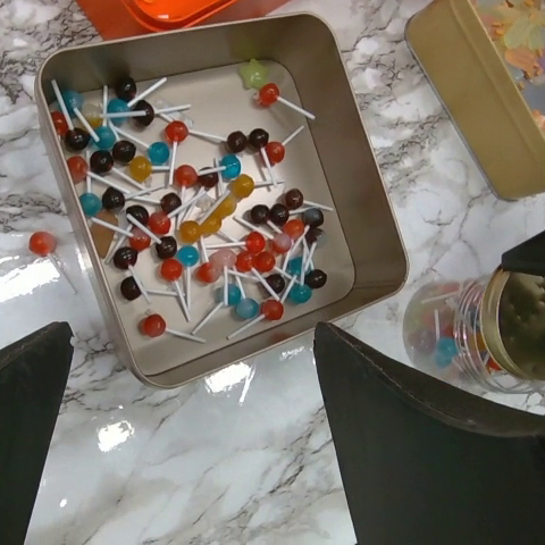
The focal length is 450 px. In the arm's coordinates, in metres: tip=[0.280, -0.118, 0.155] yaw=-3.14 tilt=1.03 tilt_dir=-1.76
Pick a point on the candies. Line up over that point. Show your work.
Candies: pixel (191, 226)
Where the gripper would land: (130, 333)
Gap right in the picture ≈ 0.035 m
Gap up in the picture ≈ 0.068 m
Picture right, in the arm's axes = (cos(yaw), sin(yaw)) = (cos(-3.14), sin(-3.14)) = (-1.000, -0.002)
Picture up, in the arm's axes = (-sin(yaw), cos(yaw)) = (0.002, -1.000)
Move = gap right * picture right + gap up * picture up = 0.035 * (-1.000, -0.002) + 0.068 * (0.002, -1.000) = (-0.035, -0.068) m
New position = tip + move = (0.280, -0.118) + (-0.035, -0.068) = (0.245, -0.186) m
Length of the move = sqrt((-0.035)^2 + (-0.068)^2) = 0.076 m
Lined up before the move (within 0.02 m)? 0.076 >= 0.02, so no
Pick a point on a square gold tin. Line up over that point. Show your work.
Square gold tin: pixel (366, 217)
Where the gripper would land: (130, 333)
Gap right in the picture ≈ 0.152 m
Gap up in the picture ≈ 0.078 m
Picture right, in the arm's axes = (cos(yaw), sin(yaw)) = (cos(-3.14), sin(-3.14)) = (-1.000, -0.002)
Picture up, in the arm's axes = (-sin(yaw), cos(yaw)) = (0.002, -1.000)
Move = gap right * picture right + gap up * picture up = 0.152 * (-1.000, -0.002) + 0.078 * (0.002, -1.000) = (-0.152, -0.078) m
New position = tip + move = (0.280, -0.118) + (-0.152, -0.078) = (0.128, -0.196) m
Length of the move = sqrt((-0.152)^2 + (-0.078)^2) = 0.171 m
Lined up before the move (within 0.02 m)? 0.171 >= 0.02, so no
